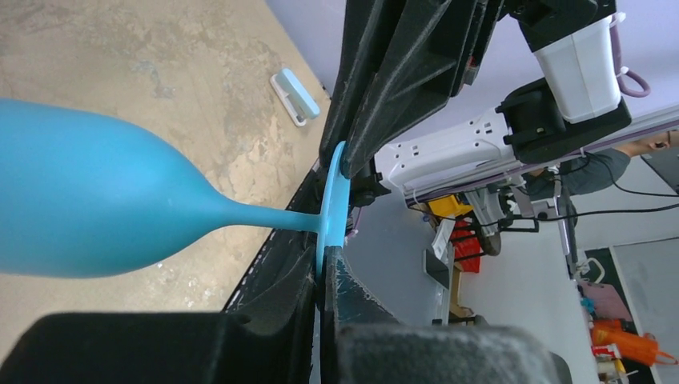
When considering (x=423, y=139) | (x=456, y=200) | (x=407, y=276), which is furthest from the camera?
(x=456, y=200)

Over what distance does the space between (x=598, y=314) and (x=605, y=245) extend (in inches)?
25.98

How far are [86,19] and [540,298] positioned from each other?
2.939 m

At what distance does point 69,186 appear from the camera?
11.5cm

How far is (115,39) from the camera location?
423mm

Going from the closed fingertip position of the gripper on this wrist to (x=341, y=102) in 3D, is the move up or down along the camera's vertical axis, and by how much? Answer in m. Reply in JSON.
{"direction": "up", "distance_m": 0.064}

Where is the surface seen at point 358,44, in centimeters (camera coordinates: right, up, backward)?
(0.6, 6.2, -14.1)

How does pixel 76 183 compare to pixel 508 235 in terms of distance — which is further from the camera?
pixel 508 235

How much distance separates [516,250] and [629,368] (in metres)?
1.048

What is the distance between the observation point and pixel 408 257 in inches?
33.81

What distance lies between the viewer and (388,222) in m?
0.827

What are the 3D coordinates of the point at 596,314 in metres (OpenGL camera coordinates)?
(1.820, -0.866, -2.464)

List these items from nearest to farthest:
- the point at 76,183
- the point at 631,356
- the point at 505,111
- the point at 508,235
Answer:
the point at 76,183, the point at 505,111, the point at 631,356, the point at 508,235

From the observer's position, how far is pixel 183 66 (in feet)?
1.618

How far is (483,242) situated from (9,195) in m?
2.027

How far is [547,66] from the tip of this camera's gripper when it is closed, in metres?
0.284

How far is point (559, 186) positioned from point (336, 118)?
0.794 meters

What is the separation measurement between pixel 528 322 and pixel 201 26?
2.760 meters

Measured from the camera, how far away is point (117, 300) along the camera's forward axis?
0.350m

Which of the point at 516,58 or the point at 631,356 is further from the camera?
the point at 631,356

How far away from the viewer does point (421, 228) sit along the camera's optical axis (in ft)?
3.157

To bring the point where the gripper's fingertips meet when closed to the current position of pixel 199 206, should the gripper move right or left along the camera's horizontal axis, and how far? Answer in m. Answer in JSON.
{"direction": "left", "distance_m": 0.052}

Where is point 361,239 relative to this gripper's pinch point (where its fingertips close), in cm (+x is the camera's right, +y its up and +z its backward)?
(4.3, -6.7, -56.8)

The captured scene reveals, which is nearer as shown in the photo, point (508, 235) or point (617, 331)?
point (617, 331)

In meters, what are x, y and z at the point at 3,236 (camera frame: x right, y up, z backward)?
(-0.107, -0.013, -0.107)

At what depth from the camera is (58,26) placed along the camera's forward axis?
37.5 centimetres

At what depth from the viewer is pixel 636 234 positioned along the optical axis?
268.7 centimetres
